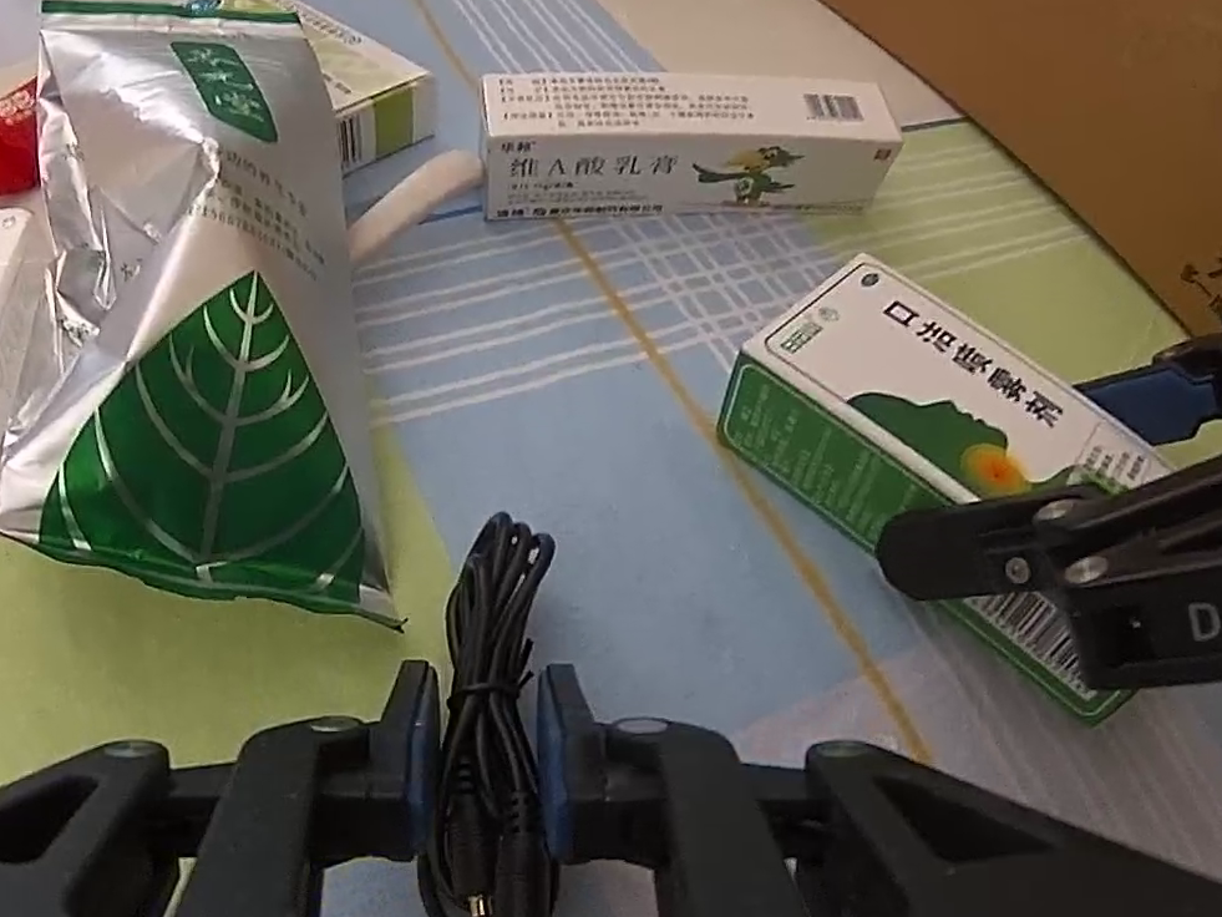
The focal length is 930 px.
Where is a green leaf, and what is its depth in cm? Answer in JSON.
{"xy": [209, 477], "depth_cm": 17.1}
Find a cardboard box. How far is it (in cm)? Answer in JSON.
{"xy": [1206, 72], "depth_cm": 20.6}
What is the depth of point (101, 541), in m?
0.161
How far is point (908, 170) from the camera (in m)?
0.298
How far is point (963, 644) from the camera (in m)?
0.181
